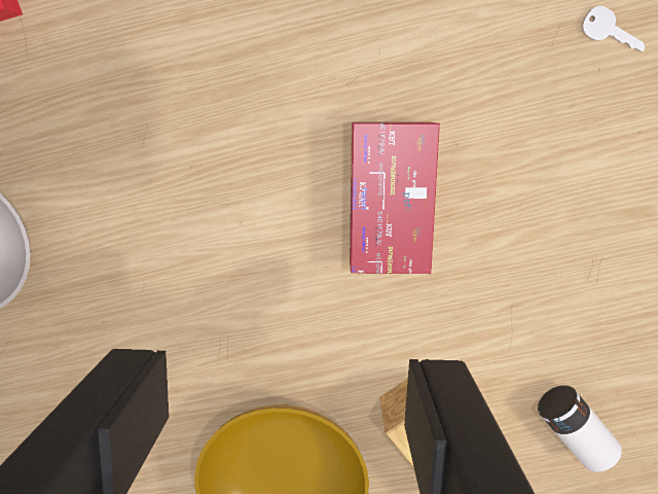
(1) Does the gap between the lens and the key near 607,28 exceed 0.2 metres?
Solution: Yes
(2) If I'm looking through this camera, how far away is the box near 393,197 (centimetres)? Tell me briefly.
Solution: In this image, the depth of the box near 393,197 is roughly 34.7 centimetres.
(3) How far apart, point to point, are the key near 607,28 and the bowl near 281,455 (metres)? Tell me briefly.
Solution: distance from the key near 607,28 to the bowl near 281,455 is roughly 0.397 metres
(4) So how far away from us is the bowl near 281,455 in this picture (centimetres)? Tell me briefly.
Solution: The bowl near 281,455 appears at a camera distance of 42.9 centimetres.
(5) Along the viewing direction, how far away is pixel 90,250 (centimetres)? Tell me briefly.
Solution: Along the camera's viewing axis, pixel 90,250 is 39.0 centimetres out.
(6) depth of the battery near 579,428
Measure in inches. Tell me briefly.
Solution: From the lens, the battery near 579,428 is about 15.2 inches away.
